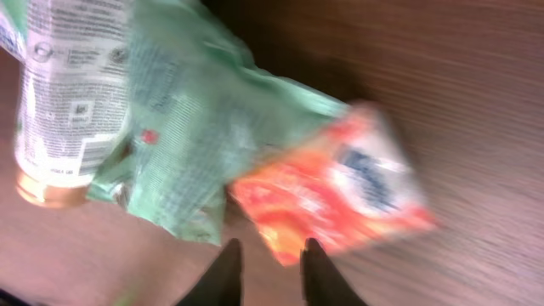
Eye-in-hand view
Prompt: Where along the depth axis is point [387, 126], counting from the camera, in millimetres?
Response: 118 mm

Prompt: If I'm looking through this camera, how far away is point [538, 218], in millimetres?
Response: 113 mm

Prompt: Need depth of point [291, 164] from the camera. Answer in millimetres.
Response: 112 mm

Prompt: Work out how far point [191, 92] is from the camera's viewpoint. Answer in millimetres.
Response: 97 mm

